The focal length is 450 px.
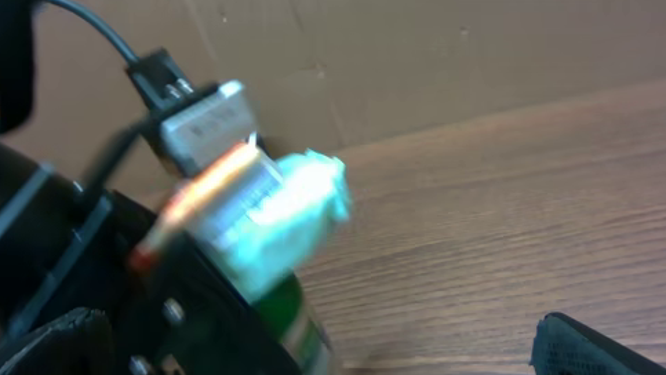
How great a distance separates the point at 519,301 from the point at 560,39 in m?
0.360

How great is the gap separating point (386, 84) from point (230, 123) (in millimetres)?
442

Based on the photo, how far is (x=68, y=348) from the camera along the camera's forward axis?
82mm

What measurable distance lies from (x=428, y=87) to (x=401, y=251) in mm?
269

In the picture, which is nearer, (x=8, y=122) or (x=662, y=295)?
(x=8, y=122)

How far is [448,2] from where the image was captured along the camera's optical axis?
528mm

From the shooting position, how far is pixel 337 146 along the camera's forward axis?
654 millimetres

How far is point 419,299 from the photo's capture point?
35.0cm

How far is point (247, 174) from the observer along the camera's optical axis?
18.0 centimetres

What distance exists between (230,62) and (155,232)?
500 mm

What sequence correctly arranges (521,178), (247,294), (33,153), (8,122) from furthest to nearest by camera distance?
1. (33,153)
2. (521,178)
3. (247,294)
4. (8,122)

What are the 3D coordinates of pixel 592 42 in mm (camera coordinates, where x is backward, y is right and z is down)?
(-523, 305, -172)

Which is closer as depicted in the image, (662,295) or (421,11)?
(662,295)

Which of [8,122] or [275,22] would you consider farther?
[275,22]

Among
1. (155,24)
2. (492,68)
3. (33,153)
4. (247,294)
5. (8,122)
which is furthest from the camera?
(33,153)

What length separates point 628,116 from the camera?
18.74 inches

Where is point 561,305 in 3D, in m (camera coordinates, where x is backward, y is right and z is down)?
(-0.303, 0.153, 0.078)

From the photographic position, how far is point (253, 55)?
60.5 centimetres

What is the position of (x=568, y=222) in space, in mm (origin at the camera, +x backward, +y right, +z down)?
(-368, 192, 28)

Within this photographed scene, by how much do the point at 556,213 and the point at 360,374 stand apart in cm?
21.4

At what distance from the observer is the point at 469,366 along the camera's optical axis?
288mm

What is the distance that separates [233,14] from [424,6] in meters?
0.246

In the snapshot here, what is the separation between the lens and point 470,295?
0.336 meters
